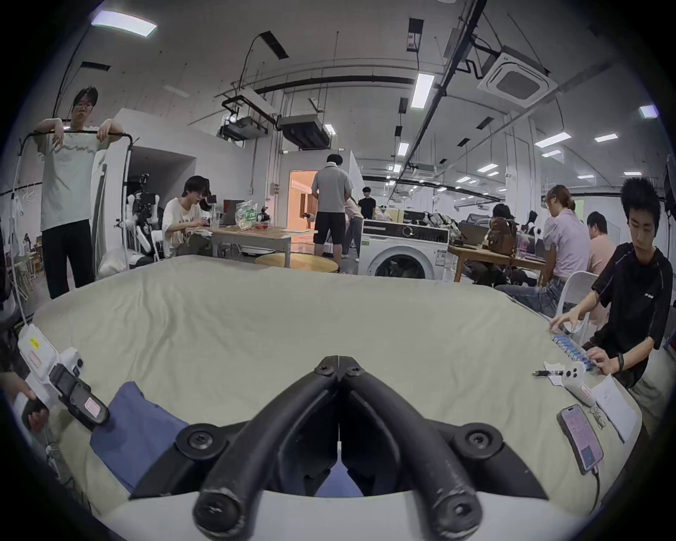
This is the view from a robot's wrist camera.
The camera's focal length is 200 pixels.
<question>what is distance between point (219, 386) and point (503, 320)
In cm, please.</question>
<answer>80.2 centimeters</answer>
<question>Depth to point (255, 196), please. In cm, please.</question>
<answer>555.4 centimeters</answer>
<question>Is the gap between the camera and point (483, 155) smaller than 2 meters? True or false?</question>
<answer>false</answer>
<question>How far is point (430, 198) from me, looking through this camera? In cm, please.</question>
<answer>710.8 centimeters</answer>
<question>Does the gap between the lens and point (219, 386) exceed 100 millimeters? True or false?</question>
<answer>true</answer>
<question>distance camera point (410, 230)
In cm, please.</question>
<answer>119.4 centimeters</answer>
